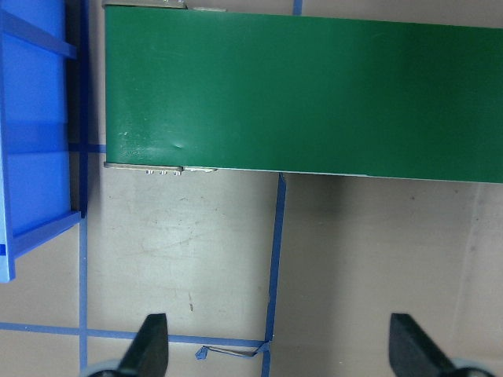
Query: What forward advance puts the fingertips level with the blue bin seen at (35, 214) in centimetres? Round it.
Result: Roughly 21 cm.
Query: How much up or down, in end-effector terms, separates the jaws' aim from the blue bin seen at (35, 214) in centimetres? Round it.
Result: 1 cm up.
Query: gripper has to go left to reach the blue bin seen at (35, 214)? Reply YES or NO.
Result: YES.
